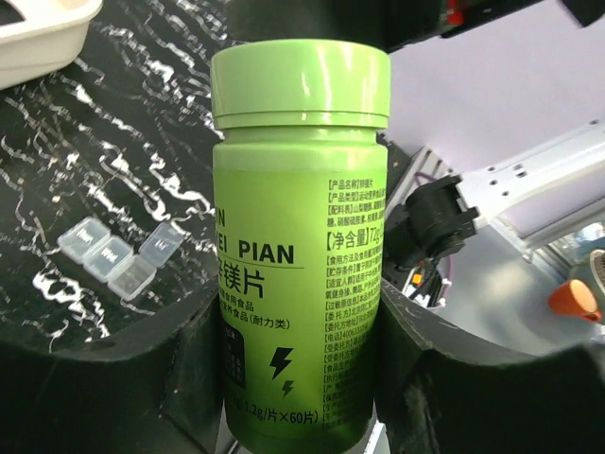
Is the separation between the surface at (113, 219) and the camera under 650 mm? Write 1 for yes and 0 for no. 1
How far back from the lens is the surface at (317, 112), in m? About 0.082 m.
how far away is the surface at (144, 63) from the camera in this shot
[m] I'd estimate 0.520 m.
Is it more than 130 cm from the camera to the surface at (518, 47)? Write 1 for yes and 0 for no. 0
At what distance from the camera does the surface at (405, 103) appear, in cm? The depth is 71.8 cm.
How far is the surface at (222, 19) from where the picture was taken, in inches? 25.9 in or so.
